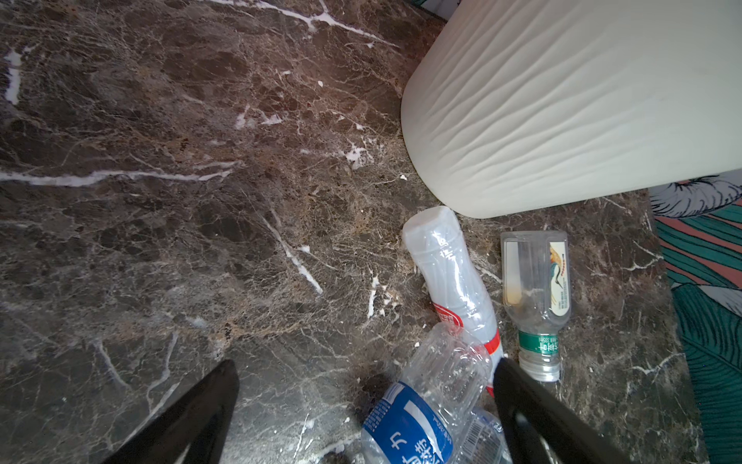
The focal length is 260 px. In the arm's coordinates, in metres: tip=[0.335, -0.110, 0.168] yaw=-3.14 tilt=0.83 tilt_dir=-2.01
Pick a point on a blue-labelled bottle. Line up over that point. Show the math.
Blue-labelled bottle: pixel (422, 417)
Where the gripper would land: (290, 330)
Gap right in the picture: about 0.093 m
Gap up in the picture: about -0.058 m
Picture right, in the arm's axes = (cos(yaw), sin(yaw)) = (cos(-3.14), sin(-3.14)) = (-1.000, -0.002)
Picture up, in the arm's axes = (-sin(yaw), cos(yaw)) = (0.002, -1.000)
Move = gap right * picture right + gap up * picture up = 0.093 * (-1.000, -0.002) + (-0.058) * (0.002, -1.000) = (-0.093, 0.058) m
Target = tip + move = (0.335, -0.110) + (-0.093, 0.058) = (0.242, -0.052) m
Distance to move = sqrt((-0.093)^2 + 0.058^2) = 0.110 m
Already lined up (within 0.02 m)? 0.110 >= 0.02, so no
